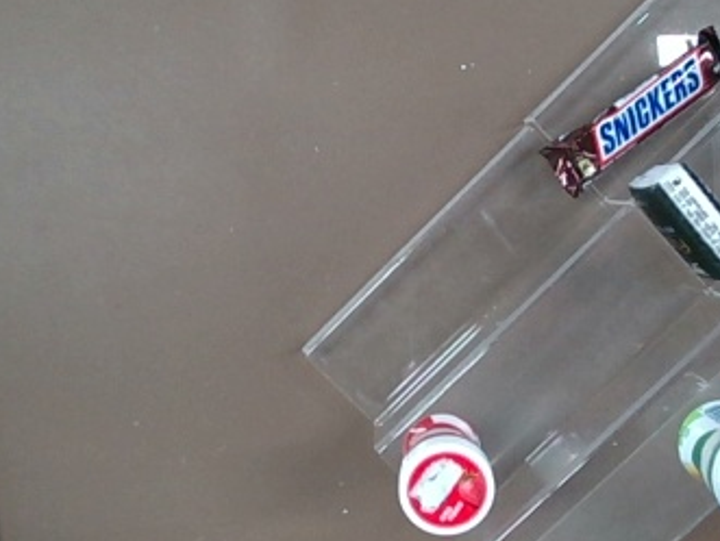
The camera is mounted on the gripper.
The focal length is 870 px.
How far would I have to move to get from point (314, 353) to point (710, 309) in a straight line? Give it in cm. 28.5 cm.
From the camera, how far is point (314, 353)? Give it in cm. 62.5 cm.
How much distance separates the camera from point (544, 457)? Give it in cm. 60.8 cm.
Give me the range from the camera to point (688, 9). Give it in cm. 59.5 cm.
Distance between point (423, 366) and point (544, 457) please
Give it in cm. 11.0 cm.
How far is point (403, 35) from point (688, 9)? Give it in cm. 19.6 cm.
